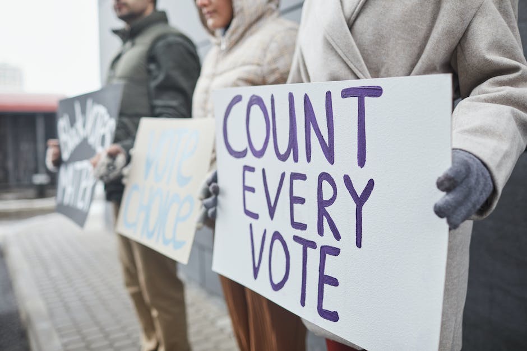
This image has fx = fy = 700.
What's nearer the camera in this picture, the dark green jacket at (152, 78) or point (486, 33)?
point (486, 33)
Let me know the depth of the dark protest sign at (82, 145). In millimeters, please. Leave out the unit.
2371
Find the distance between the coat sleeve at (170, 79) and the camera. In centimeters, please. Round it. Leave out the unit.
224
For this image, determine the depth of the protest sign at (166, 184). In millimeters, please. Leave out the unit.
1986
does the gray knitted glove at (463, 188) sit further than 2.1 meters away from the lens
no
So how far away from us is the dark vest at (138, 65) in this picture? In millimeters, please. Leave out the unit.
2301
